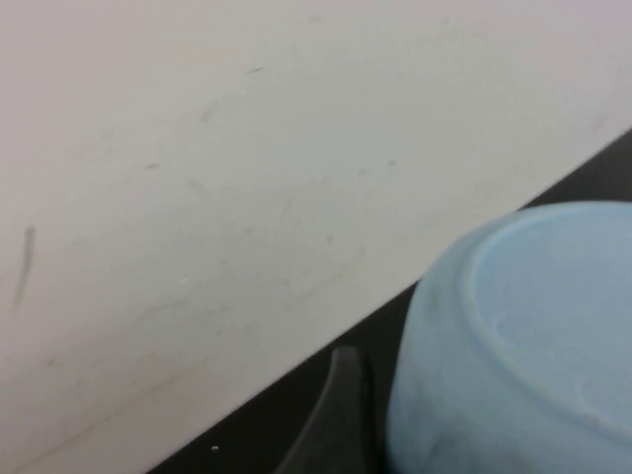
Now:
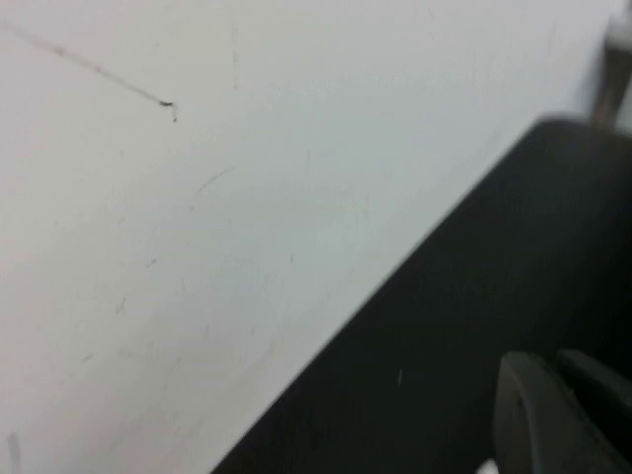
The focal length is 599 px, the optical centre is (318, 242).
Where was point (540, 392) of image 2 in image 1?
on the gripper
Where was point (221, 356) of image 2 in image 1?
[303, 258]
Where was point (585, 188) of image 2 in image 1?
out of view
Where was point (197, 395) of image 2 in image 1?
[265, 295]
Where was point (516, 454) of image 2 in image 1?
on the gripper
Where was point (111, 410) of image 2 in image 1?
[177, 262]
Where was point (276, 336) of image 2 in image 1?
[360, 263]
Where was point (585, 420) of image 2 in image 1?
on the gripper
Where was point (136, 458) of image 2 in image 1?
[183, 346]
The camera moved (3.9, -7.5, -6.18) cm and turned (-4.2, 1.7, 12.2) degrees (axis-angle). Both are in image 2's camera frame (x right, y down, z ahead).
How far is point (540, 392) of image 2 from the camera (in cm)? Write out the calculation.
Same point in image 1: it moves with the camera, so can't triangulate
Estimated depth: about 9.5 cm
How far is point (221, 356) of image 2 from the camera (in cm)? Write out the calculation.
Same point in image 1: (303, 258)
Lens distortion: small
With the camera's turn undone = (303, 258) rotated by (4.2, -1.7, -12.2) degrees = (284, 219)
Parallax in y = 219 - 356 = -137 px
Pixels from centre = 219 - 242 = -23 px
Depth = (focal length * move down - pixels from centre * move ahead) / parallax = (599 * (-7.5) - (-23) * (-6.18)) / (-137) = (-4492.5 - 142.14) / (-137) = -4634.64 / (-137) = 33.8 cm
